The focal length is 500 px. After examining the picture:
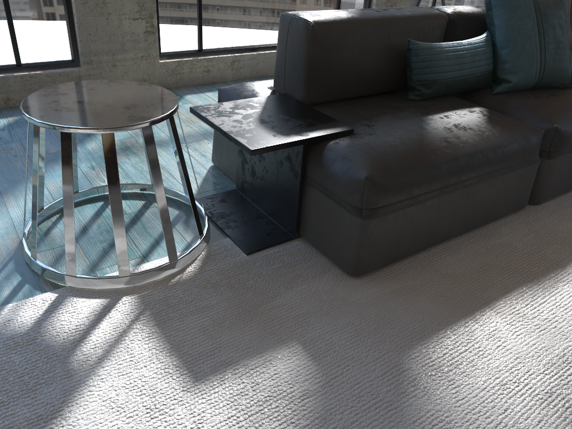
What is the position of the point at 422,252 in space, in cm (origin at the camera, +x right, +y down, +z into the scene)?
(49, 13, 176)

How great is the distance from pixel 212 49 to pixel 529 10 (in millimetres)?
1947

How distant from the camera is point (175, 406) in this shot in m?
1.14

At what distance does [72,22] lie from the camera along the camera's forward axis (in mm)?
2738

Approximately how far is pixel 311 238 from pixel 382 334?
1.48ft

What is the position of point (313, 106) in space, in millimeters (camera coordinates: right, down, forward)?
(109, -424, 1945)

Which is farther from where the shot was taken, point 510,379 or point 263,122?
point 263,122

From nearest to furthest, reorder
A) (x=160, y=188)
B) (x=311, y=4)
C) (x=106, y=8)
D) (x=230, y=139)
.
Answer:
(x=160, y=188), (x=230, y=139), (x=106, y=8), (x=311, y=4)

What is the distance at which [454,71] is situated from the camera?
2045 mm

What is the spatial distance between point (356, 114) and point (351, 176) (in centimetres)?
46

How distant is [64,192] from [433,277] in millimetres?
1165

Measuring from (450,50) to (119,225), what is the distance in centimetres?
149

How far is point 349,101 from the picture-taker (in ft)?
6.62

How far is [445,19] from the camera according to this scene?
7.12 feet

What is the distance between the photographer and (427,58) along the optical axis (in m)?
1.98

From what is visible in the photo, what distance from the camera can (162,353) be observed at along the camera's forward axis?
1281mm

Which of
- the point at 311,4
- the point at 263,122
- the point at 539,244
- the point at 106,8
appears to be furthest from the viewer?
the point at 311,4

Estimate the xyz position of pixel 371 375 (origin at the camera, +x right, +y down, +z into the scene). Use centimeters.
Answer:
(22, 41, 126)

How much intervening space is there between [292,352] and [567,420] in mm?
682

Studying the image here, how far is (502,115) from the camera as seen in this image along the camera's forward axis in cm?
196

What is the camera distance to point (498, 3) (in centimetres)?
218

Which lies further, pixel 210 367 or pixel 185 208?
pixel 185 208

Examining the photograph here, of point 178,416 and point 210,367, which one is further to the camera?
point 210,367
